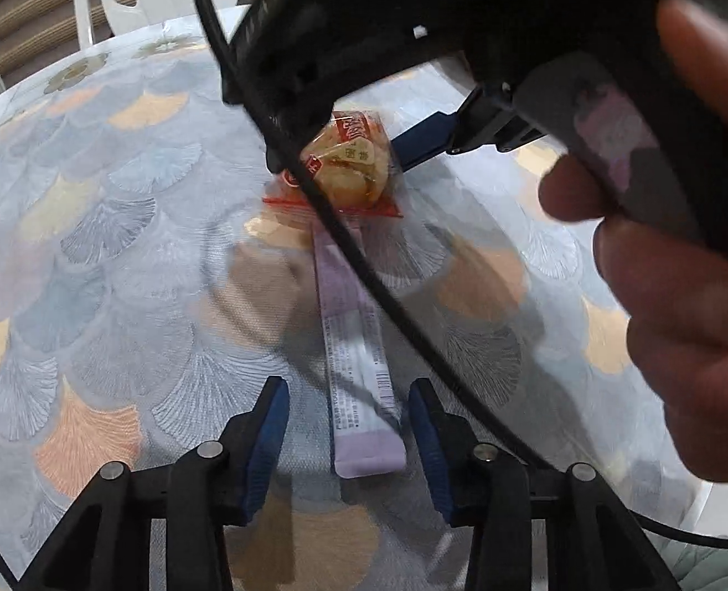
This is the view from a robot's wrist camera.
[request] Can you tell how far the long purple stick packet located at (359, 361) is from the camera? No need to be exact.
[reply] approx. 12 centimetres
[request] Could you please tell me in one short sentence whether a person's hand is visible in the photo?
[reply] Yes, a person's hand is visible on the right side.
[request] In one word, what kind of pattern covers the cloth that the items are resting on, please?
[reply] Scales.
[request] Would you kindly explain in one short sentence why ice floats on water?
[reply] Ice floats because it is less dense than liquid water.
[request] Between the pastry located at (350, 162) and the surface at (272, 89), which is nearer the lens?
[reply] the surface at (272, 89)
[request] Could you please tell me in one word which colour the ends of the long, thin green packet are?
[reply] Purple.
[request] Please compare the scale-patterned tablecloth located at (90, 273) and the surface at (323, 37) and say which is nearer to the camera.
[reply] the surface at (323, 37)
